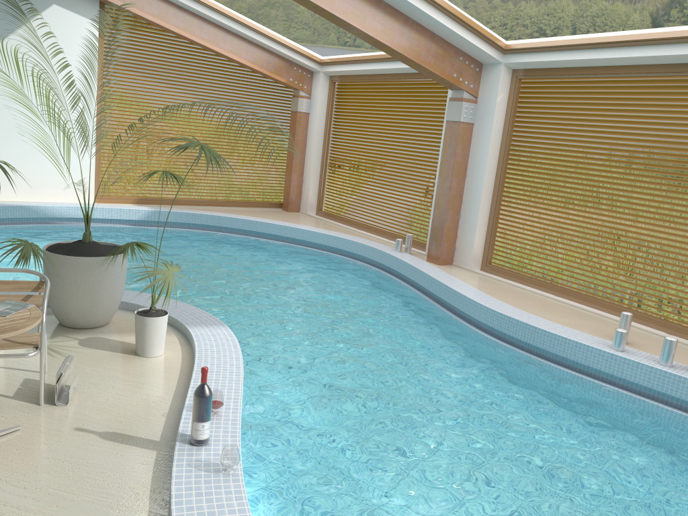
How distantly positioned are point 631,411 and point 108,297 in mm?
4567

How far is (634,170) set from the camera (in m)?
7.43

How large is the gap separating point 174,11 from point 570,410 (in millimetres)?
9742

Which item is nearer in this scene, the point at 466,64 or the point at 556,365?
the point at 556,365

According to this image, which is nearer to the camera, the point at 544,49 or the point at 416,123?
the point at 544,49

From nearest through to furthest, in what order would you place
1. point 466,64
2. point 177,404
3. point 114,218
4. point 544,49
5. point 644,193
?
point 177,404 → point 644,193 → point 544,49 → point 466,64 → point 114,218

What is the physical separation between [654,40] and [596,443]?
4.59m

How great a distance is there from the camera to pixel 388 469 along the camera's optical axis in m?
3.84

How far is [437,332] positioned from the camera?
6.76m

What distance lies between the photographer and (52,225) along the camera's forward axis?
1025 cm

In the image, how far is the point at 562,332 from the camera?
20.1ft

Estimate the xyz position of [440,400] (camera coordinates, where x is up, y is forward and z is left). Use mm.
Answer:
(-1191, 4968, -804)

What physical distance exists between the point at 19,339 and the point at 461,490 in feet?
9.50

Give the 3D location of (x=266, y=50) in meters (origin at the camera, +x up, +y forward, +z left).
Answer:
(4.22, 12.13, 1.58)

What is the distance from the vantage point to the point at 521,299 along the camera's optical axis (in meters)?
7.68

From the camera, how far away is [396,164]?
11280 mm

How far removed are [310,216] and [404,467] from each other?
31.1ft

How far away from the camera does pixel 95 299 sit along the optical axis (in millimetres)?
4834

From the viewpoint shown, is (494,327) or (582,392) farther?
(494,327)

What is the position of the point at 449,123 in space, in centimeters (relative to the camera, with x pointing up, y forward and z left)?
(202, 898, -160)

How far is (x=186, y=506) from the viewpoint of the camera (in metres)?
2.72

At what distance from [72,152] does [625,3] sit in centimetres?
1273

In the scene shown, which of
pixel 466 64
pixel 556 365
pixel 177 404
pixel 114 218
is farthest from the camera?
pixel 114 218
